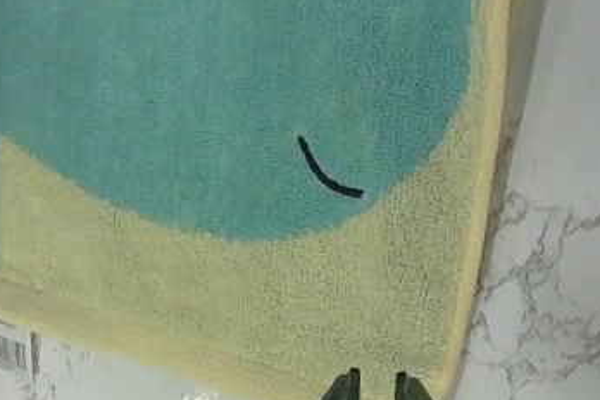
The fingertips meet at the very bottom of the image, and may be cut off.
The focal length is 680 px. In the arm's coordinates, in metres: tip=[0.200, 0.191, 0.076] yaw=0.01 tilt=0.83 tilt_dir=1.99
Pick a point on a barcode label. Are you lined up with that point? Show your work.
Barcode label: pixel (6, 352)
Spot straight below the gripper: (462, 340)
Offset right in the image: about -0.204 m
Offset up in the image: about -0.020 m
Image right, in the arm's axes = (cos(yaw), sin(yaw)) = (cos(0.01), sin(0.01)) = (1.000, 0.010)
Image up, in the arm's axes = (-sin(yaw), cos(yaw)) = (-0.010, 1.000)
Move = offset right * image right + offset up * image up = -0.204 * (1.000, 0.010) + (-0.020) * (-0.010, 1.000) = (-0.204, -0.022) m
New position = tip + move = (0.200, 0.191) + (-0.204, -0.022) = (-0.004, 0.169) m
Distance to move = sqrt((-0.204)^2 + (-0.022)^2) = 0.205 m
Lined up (within 0.02 m)? 0.205 >= 0.02, so no
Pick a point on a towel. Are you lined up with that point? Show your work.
Towel: pixel (206, 106)
Spot straight below the gripper: (462, 340)
Offset right in the image: about -0.088 m
Offset up in the image: about 0.075 m
Image right, in the arm's axes = (cos(yaw), sin(yaw)) = (cos(0.01), sin(0.01)) = (1.000, 0.010)
Image up, in the arm's axes = (-sin(yaw), cos(yaw)) = (-0.010, 1.000)
Move = offset right * image right + offset up * image up = -0.088 * (1.000, 0.010) + 0.075 * (-0.010, 1.000) = (-0.089, 0.074) m
New position = tip + move = (0.200, 0.191) + (-0.089, 0.074) = (0.111, 0.265) m
Distance to move = sqrt((-0.089)^2 + 0.074^2) = 0.116 m
Lined up (within 0.02 m)? 0.116 >= 0.02, so no
